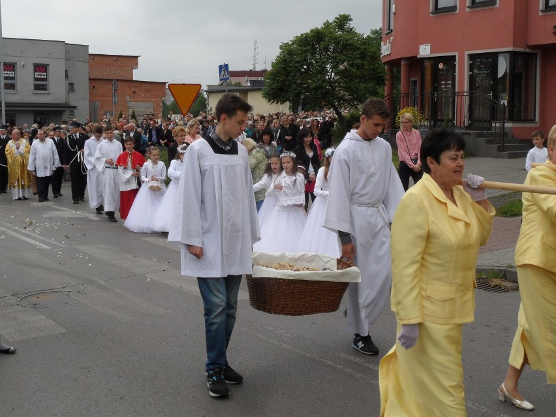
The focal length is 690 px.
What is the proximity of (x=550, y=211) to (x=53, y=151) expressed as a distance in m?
18.2

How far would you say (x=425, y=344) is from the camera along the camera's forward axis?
375cm

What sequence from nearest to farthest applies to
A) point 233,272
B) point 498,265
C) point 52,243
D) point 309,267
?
1. point 233,272
2. point 309,267
3. point 498,265
4. point 52,243

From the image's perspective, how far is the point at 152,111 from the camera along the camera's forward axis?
239 ft

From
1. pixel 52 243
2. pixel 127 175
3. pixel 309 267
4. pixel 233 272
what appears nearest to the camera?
pixel 233 272

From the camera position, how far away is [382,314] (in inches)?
281

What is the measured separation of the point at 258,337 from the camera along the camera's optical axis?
21.0 ft

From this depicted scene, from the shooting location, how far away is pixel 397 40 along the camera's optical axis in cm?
2725

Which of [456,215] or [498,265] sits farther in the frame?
[498,265]

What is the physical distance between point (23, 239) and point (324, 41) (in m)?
16.4

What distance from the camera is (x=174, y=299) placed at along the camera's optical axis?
25.9 ft

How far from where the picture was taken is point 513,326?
683cm

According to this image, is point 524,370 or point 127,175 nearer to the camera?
point 524,370

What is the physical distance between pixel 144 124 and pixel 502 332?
25.2 meters

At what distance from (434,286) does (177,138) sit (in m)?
10.2

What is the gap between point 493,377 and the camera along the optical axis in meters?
5.34

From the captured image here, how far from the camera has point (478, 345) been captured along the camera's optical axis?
20.2 ft

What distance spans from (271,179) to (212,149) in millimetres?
5857

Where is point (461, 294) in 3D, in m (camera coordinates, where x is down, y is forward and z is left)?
(0.47, 3.81, -1.01)

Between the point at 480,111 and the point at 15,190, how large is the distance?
49.9 feet

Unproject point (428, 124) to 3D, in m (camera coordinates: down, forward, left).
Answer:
(-3.03, 24.95, -5.42)

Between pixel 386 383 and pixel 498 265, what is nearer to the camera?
pixel 386 383

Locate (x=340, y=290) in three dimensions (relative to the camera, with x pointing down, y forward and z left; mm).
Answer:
(641, 5402, -491)
